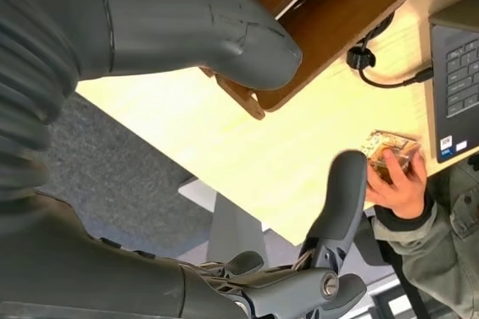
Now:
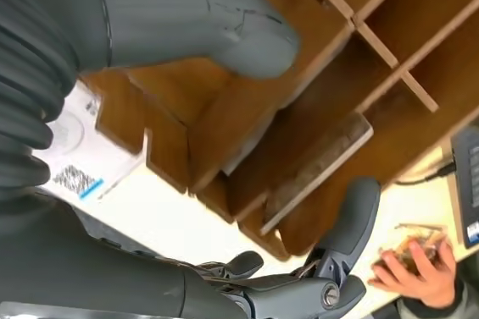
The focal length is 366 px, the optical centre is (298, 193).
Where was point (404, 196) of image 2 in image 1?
[382, 102]
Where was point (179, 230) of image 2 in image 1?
[159, 118]
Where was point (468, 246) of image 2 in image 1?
[440, 160]
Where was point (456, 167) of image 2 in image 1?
[434, 73]
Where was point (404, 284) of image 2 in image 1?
[377, 192]
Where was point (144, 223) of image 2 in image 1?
[124, 108]
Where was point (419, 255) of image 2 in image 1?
[392, 163]
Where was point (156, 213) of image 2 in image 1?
[136, 97]
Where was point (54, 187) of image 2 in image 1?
hidden
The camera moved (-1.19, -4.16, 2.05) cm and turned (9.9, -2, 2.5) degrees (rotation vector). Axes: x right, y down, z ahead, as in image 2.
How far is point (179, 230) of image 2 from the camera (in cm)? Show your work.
In image 1: (159, 118)
Lens distortion: small
With the camera's turn undone = (159, 118) rotated by (-9.9, 2, -2.5) degrees = (174, 188)
Disparity in y = 188 - 230 = -42 px
Pixels from centre = 188 - 193 = -5 px
Depth = (focal length · move down - pixels from centre · move ahead) / disparity = (366 · (-4.16) - (-5) · 2.05) / (-42) = (-1522.56 - (-10.25)) / (-42) = -1512.31 / (-42) = 36.0 cm
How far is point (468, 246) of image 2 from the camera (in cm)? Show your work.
In image 1: (440, 160)
Lens distortion: small
With the camera's turn undone = (440, 160) rotated by (-9.9, 2, -2.5) degrees = (454, 217)
Disparity in y = 217 - 246 = -29 px
Pixels from centre = 217 - 193 = 24 px
Depth = (focal length · move down - pixels from centre · move ahead) / disparity = (366 · (-4.16) - 24 · 2.05) / (-29) = (-1522.56 - 49.2) / (-29) = -1571.76 / (-29) = 54.2 cm
